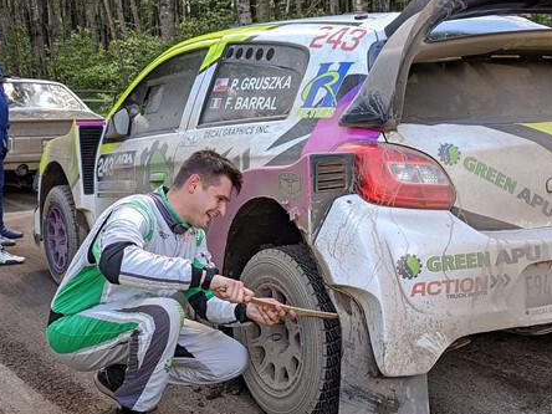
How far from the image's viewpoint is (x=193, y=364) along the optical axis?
3.61 meters

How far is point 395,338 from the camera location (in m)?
3.15

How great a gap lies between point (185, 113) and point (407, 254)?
207 centimetres

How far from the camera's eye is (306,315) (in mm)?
3367

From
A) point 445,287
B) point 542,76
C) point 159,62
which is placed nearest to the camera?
point 445,287

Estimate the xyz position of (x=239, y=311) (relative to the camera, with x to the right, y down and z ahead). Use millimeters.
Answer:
(-160, 454, 3375)

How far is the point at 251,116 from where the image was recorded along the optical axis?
162 inches

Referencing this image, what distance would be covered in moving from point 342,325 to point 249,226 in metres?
0.98

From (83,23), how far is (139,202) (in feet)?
92.3

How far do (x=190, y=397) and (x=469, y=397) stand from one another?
1458 millimetres

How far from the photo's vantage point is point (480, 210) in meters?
3.30

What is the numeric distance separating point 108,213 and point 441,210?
4.60 feet

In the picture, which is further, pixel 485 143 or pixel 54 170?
pixel 54 170

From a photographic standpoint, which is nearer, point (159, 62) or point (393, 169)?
point (393, 169)

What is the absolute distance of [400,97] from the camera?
3.31 m

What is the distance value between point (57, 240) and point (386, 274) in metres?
4.12

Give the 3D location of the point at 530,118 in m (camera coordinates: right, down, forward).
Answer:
(1.11, -0.38, 3.54)

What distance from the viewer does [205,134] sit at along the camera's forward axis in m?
4.39

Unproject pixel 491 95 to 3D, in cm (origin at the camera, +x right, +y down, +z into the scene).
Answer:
(95, -49, 357)

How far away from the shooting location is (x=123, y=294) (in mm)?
3523

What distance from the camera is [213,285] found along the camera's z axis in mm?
3162

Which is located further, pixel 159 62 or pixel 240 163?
pixel 159 62

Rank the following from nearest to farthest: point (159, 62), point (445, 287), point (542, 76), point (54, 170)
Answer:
point (445, 287) → point (542, 76) → point (159, 62) → point (54, 170)
